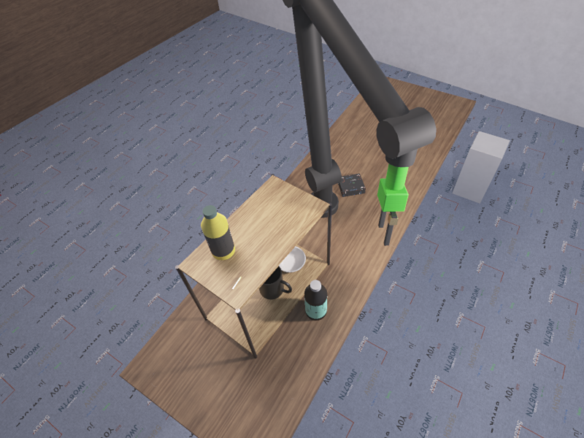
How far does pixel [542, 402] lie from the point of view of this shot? ~1.86 metres
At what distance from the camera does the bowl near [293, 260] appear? ~1.30 metres
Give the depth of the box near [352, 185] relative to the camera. ~1.47 metres
